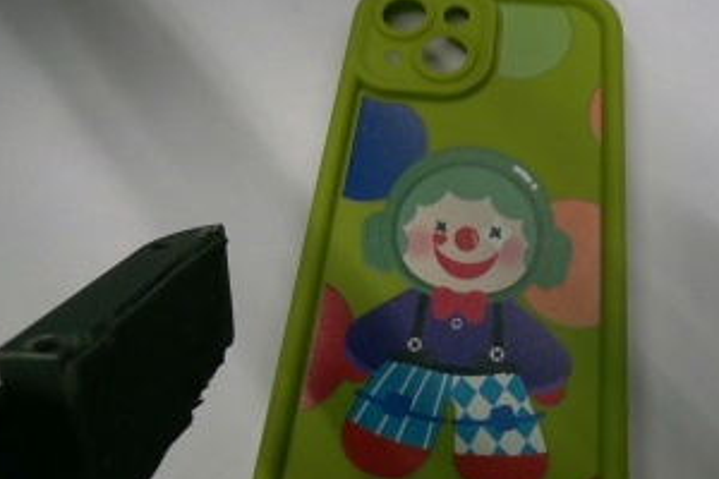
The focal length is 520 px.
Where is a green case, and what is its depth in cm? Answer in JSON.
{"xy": [451, 386], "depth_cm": 11.2}
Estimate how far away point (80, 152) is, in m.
0.152
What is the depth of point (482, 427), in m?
0.108
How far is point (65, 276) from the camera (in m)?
0.138
